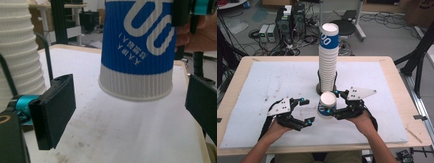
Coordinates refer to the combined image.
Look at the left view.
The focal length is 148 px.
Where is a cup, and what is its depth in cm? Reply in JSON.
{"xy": [136, 51], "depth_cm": 11.1}
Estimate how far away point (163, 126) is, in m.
0.24
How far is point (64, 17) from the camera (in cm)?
127.4
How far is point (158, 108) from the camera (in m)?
0.28
